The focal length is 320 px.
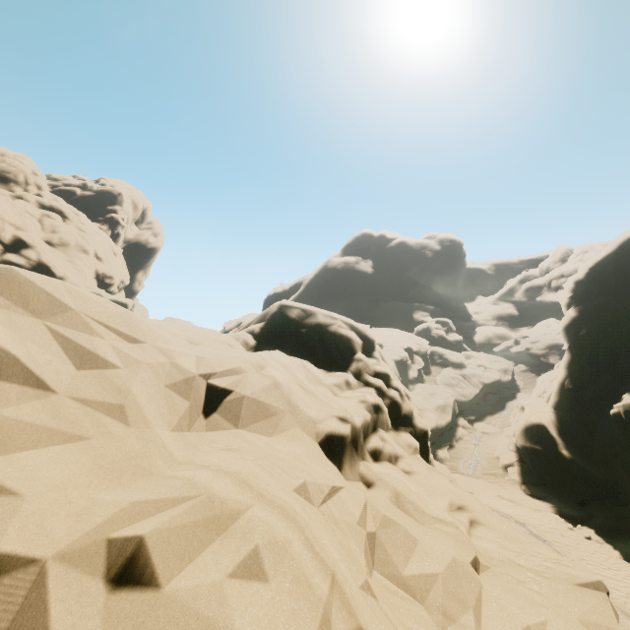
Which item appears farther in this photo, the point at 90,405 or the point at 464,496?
the point at 464,496

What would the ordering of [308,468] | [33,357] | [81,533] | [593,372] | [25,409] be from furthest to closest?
[593,372]
[308,468]
[33,357]
[25,409]
[81,533]

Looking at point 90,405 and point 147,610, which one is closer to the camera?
point 147,610

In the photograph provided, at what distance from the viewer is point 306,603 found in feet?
7.70

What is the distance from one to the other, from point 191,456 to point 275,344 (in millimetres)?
5152

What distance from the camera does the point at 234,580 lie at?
7.39ft

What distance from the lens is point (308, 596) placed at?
2424 millimetres

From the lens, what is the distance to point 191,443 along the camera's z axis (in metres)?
3.94

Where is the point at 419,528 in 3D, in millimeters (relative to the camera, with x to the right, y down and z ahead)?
(1724, 3504, 5180)

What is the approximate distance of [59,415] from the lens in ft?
9.87

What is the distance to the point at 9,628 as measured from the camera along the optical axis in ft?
6.03

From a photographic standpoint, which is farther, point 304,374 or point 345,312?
point 345,312

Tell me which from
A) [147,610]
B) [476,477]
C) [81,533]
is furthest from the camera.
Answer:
[476,477]

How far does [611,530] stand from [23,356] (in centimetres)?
2975

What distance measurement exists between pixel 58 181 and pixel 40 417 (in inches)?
3002

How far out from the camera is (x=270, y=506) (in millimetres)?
3037

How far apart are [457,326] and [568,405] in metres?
47.7

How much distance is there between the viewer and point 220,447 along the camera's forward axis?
393cm

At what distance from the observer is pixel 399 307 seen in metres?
72.8

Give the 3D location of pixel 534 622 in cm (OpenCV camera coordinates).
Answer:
(284, 399, 409)

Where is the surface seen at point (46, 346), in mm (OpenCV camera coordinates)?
(-2906, 336, 3412)

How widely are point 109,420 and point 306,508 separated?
7.50 ft

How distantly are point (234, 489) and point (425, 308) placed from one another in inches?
2770
